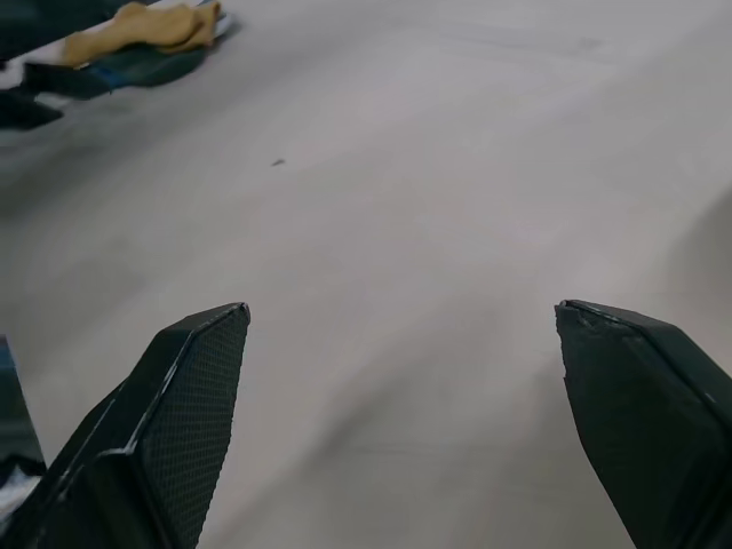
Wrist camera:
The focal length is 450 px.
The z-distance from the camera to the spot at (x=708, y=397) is 5.9 cm.
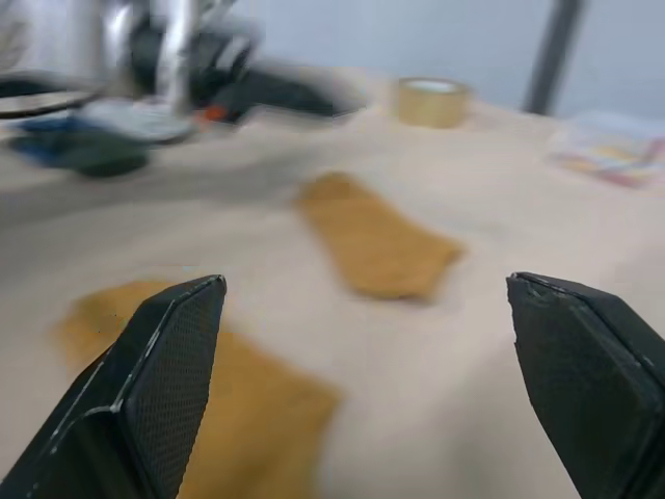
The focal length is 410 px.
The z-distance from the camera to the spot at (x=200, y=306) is 8.6 cm.
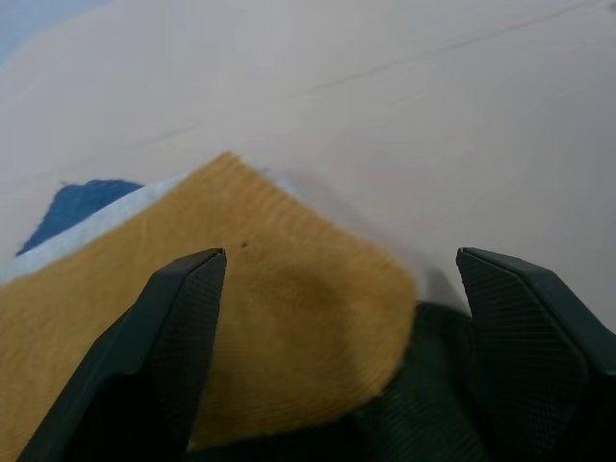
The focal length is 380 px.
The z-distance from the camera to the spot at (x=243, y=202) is 12.3 cm.
